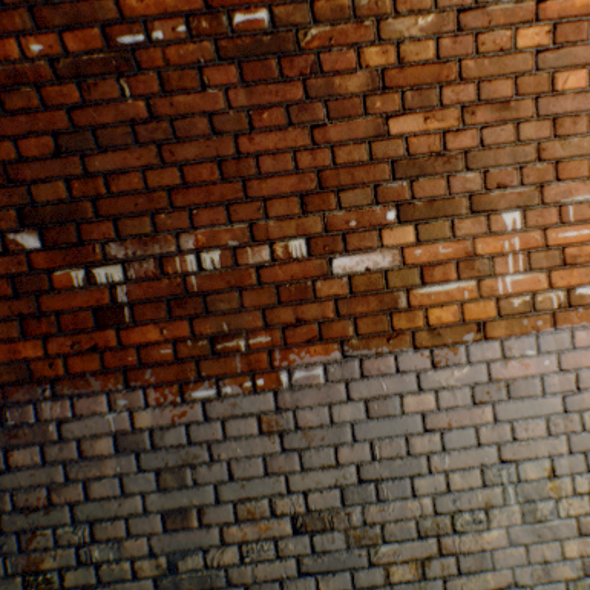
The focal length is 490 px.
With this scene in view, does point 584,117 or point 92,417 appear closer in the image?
point 584,117

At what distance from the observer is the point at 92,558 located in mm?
2493

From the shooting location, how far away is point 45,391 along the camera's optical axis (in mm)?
2386

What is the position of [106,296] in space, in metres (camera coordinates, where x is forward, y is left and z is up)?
(2.26, 0.78, 0.02)

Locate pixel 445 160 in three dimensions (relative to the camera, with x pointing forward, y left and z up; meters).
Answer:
(1.93, -0.63, 0.57)

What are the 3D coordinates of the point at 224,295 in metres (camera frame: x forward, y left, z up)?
(2.20, 0.29, 0.02)

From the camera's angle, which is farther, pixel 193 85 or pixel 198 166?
pixel 198 166

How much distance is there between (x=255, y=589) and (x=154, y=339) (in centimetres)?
118

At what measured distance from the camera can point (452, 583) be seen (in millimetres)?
2306

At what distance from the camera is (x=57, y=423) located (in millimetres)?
2406

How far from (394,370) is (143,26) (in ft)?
5.60

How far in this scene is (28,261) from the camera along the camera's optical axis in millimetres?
2262

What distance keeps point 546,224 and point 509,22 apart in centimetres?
85

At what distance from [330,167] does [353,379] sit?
0.92 meters

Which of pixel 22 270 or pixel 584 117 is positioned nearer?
pixel 584 117

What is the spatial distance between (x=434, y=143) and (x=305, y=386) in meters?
1.19

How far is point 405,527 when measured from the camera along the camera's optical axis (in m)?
2.29

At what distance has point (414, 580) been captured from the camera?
91.6 inches

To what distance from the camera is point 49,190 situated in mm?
2156

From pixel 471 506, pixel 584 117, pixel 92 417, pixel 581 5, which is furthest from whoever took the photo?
pixel 92 417

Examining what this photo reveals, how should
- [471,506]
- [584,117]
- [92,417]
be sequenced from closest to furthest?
[584,117]
[471,506]
[92,417]

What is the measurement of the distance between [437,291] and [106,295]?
142 centimetres

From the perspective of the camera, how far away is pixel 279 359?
2.23 m
